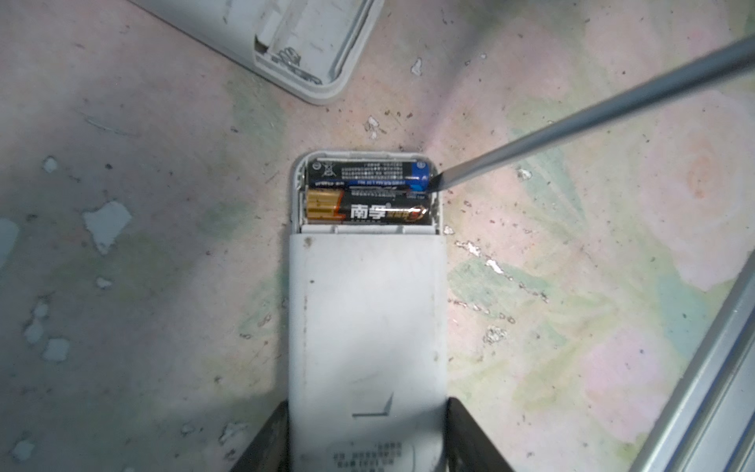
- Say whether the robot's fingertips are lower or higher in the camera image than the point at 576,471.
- Higher.
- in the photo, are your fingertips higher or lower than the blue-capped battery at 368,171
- Lower.
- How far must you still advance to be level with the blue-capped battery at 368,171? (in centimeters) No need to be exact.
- About 3 centimeters.
